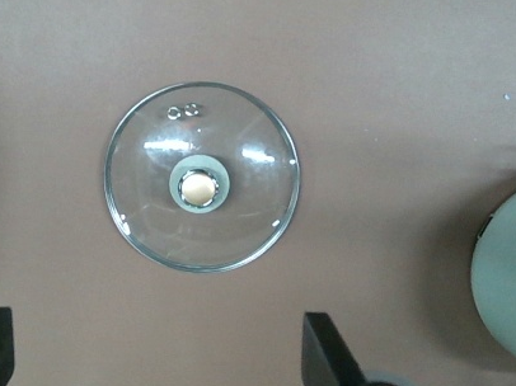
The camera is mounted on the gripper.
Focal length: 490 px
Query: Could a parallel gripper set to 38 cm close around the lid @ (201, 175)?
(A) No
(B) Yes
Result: B
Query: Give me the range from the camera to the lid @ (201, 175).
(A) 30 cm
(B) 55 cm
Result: B
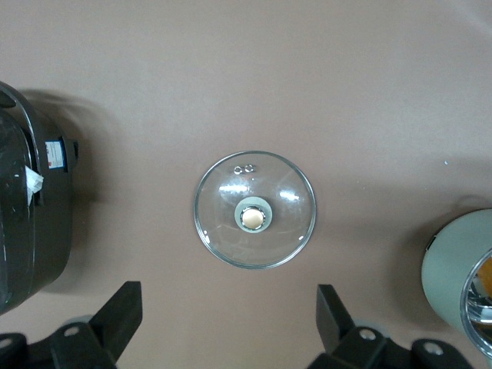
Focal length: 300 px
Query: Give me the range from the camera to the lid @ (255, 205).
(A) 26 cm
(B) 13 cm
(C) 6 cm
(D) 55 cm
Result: D
